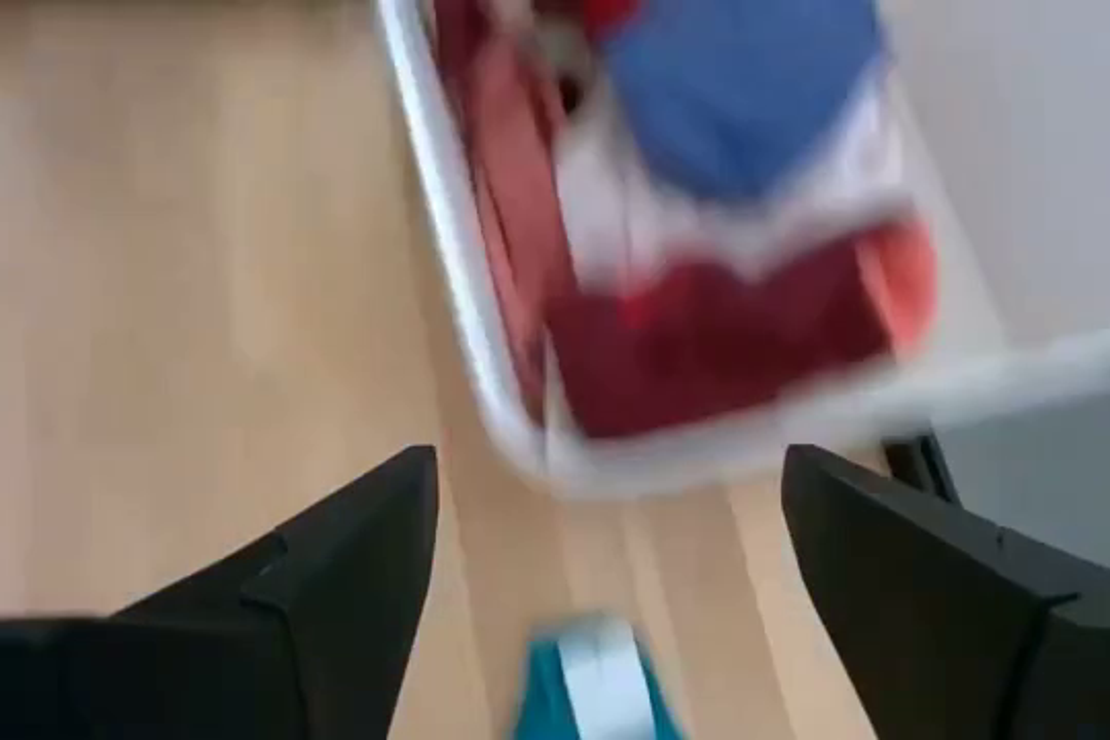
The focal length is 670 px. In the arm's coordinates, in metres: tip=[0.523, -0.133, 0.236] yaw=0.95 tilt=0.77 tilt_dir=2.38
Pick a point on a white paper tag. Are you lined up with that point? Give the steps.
White paper tag: pixel (599, 646)
Spot straight below the gripper: (503, 594)
Offset right in the image ~ 0.048 m
Offset up in the image ~ -0.024 m
Image right, in the arm's axes = (cos(yaw), sin(yaw)) = (cos(0.95), sin(0.95)) = (0.582, 0.813)
Image up, in the arm's axes = (-sin(yaw), cos(yaw)) = (-0.813, 0.582)
Move = offset right * image right + offset up * image up = 0.048 * (0.582, 0.813) + (-0.024) * (-0.813, 0.582) = (0.047, 0.025) m
New position = tip + move = (0.523, -0.133) + (0.047, 0.025) = (0.570, -0.108) m
Distance to move = sqrt(0.047**2 + 0.025**2) = 0.053 m
Lined up (within 0.02 m)? 0.053 >= 0.02, so no
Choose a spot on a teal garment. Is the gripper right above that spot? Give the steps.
Teal garment: pixel (553, 710)
Spot straight below the gripper: (503, 594)
Offset right in the image ~ 0.025 m
Offset up in the image ~ -0.052 m
Image right, in the arm's axes = (cos(yaw), sin(yaw)) = (cos(0.95), sin(0.95)) = (0.582, 0.813)
Image up, in the arm's axes = (-sin(yaw), cos(yaw)) = (-0.813, 0.582)
Move = offset right * image right + offset up * image up = 0.025 * (0.582, 0.813) + (-0.052) * (-0.813, 0.582) = (0.057, -0.010) m
New position = tip + move = (0.523, -0.133) + (0.057, -0.010) = (0.580, -0.143) m
Distance to move = sqrt(0.057**2 + (-0.010)**2) = 0.058 m
Lined up (within 0.02 m)? 0.058 >= 0.02, so no
